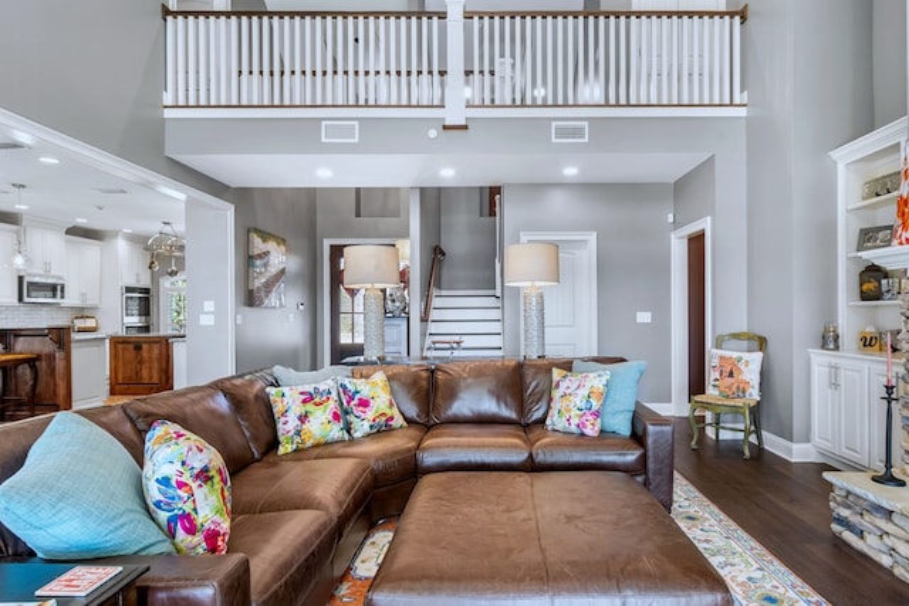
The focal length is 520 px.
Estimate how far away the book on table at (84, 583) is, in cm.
104.7
